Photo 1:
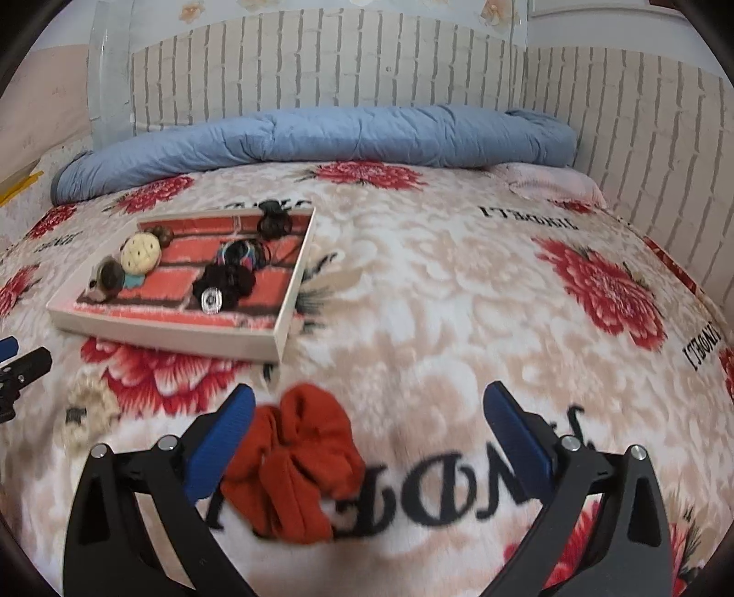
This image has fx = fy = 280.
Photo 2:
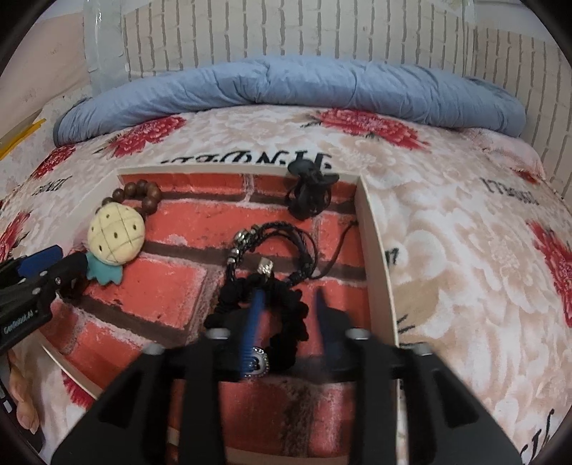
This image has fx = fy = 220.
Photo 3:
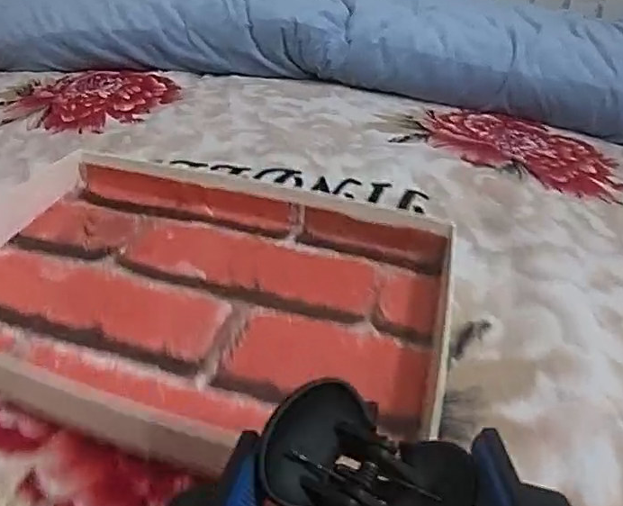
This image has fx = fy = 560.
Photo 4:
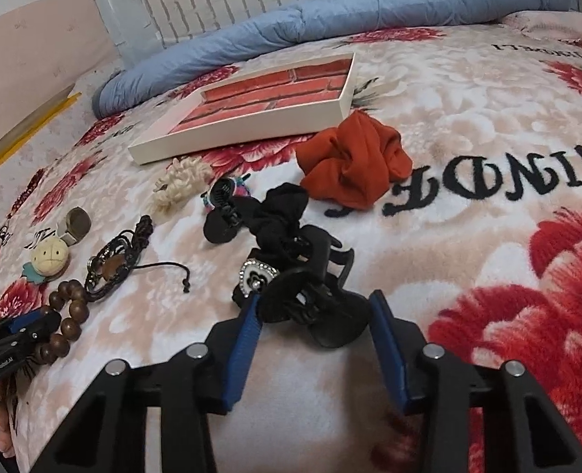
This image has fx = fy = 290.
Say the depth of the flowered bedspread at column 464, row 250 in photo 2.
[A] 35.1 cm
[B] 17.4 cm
B
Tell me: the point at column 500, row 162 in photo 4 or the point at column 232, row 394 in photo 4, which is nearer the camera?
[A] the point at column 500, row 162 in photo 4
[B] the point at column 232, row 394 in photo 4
B
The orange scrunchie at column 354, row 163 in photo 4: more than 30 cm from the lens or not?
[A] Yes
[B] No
B
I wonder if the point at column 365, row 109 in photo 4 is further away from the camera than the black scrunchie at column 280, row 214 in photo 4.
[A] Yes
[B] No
A
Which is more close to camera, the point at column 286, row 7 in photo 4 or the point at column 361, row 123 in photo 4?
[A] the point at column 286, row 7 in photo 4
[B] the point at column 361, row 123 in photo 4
B
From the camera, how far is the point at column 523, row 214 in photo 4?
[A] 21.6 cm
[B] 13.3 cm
B
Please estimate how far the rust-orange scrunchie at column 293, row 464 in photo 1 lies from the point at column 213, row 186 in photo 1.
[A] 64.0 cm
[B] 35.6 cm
A
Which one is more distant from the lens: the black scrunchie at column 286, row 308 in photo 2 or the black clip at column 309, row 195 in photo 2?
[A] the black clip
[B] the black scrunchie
A
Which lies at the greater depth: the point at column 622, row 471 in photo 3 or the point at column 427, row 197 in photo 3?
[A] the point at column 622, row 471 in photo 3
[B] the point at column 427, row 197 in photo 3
B
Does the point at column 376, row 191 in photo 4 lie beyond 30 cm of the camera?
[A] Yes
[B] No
B
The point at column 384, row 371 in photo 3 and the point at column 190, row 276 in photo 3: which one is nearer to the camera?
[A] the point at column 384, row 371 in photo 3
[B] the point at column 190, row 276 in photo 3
A
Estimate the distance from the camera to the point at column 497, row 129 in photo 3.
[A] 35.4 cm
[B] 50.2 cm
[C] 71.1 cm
C
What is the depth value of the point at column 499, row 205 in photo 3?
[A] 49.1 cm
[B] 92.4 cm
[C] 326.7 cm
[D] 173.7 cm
A
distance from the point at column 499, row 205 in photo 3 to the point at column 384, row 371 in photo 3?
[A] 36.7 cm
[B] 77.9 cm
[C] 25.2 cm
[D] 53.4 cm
C
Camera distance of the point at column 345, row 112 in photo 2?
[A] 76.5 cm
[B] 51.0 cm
B
